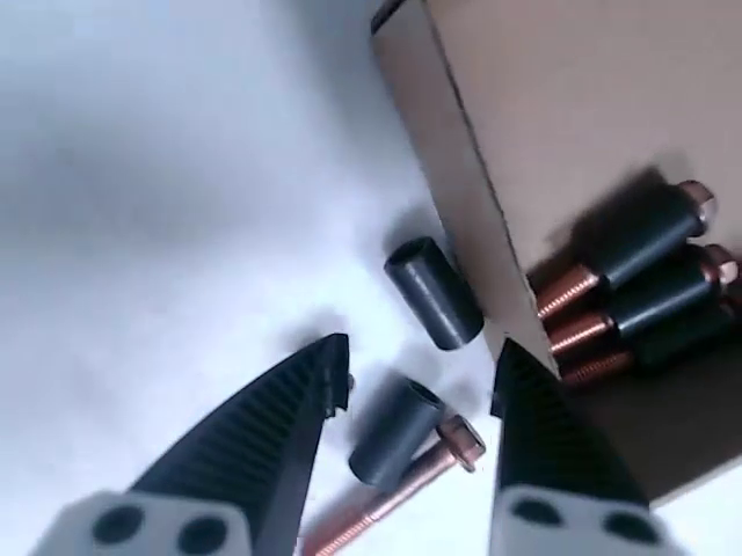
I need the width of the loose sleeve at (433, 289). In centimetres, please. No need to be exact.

2

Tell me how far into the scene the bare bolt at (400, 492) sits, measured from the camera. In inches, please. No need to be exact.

7

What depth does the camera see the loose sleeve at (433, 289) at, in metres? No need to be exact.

0.16

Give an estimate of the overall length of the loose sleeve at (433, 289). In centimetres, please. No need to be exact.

4

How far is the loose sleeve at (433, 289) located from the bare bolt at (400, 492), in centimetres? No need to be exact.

7

